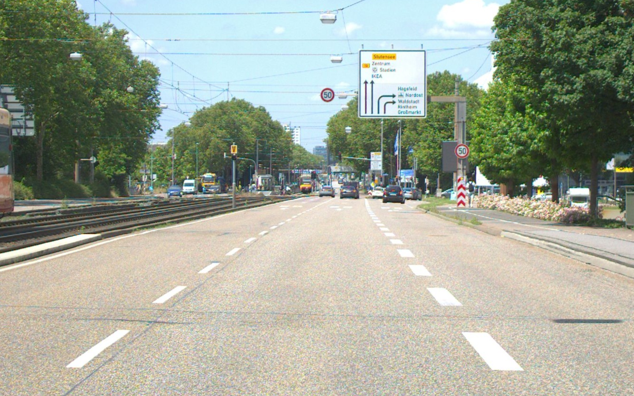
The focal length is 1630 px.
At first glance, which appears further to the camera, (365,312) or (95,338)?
(365,312)

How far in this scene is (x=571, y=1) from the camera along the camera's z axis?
153ft

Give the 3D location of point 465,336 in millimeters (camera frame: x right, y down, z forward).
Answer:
(1404, 1298, 15337)

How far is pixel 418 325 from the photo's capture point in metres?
16.6

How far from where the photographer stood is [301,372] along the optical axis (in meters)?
12.7

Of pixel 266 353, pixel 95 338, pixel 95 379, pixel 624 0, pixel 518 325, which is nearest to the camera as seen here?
pixel 95 379

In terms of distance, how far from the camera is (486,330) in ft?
52.1

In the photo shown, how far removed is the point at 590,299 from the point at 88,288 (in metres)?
6.35

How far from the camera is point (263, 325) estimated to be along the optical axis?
16.4m

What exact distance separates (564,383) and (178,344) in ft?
13.7

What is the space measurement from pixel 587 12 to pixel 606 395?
35.7 meters

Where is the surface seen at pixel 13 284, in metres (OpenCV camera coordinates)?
(-4.07, 1.14, 21.82)

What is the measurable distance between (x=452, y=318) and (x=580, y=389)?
5416 millimetres

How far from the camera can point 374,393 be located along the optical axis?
1141 cm

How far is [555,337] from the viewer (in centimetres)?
1541

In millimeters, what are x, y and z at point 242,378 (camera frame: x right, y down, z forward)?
(-561, 1347, 12214)

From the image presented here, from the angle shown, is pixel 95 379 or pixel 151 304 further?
pixel 151 304

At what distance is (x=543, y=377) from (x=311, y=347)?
265 cm

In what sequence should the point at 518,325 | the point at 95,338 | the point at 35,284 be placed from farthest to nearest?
the point at 35,284 > the point at 518,325 > the point at 95,338

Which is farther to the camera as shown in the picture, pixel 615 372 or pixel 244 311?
pixel 244 311

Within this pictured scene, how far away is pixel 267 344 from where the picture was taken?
14622mm

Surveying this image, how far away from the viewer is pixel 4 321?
53.6ft

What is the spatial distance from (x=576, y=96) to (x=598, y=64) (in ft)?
3.97
